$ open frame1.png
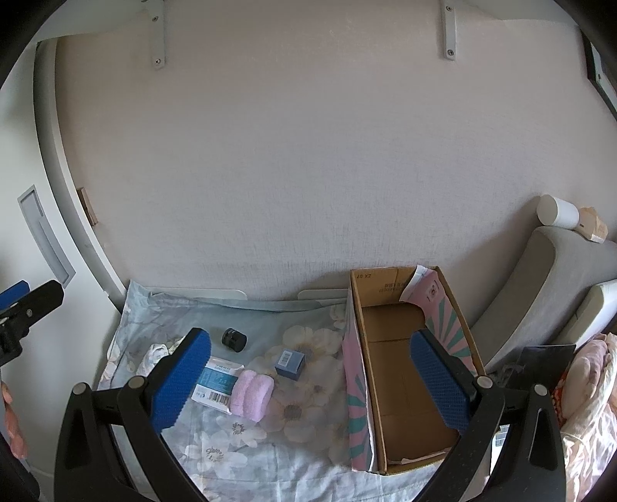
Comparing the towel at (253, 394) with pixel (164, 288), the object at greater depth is pixel (164, 288).
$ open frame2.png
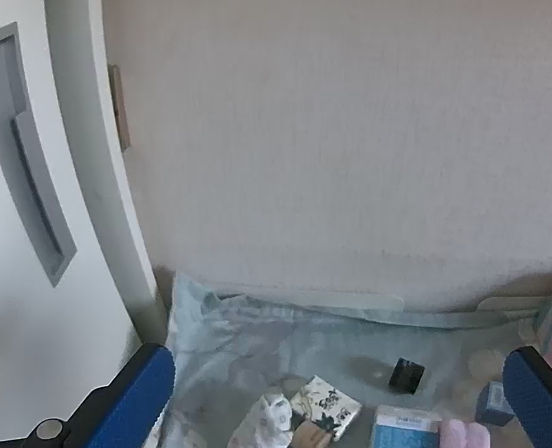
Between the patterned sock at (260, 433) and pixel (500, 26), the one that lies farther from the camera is the patterned sock at (260, 433).
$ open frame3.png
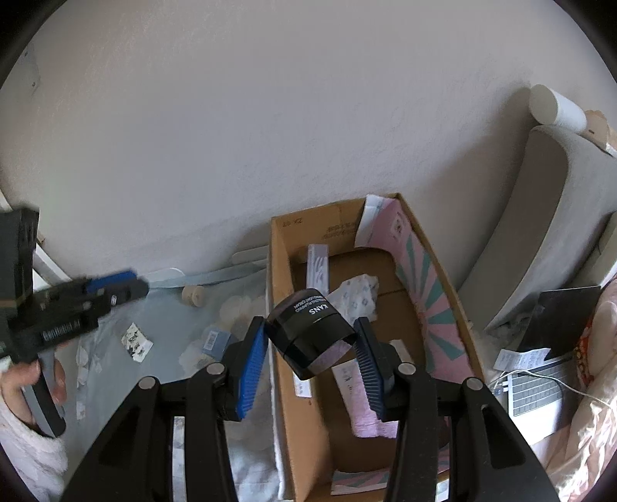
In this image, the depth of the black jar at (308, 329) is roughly 97 mm.
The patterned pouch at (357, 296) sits 268 mm from the camera.
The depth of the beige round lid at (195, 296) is 349 mm.
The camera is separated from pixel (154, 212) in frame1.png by 353 mm.
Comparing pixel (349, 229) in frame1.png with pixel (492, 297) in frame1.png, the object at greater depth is pixel (492, 297) in frame1.png.
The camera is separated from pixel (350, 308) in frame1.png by 385 mm.
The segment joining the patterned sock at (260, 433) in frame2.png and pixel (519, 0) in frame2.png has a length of 500 mm.
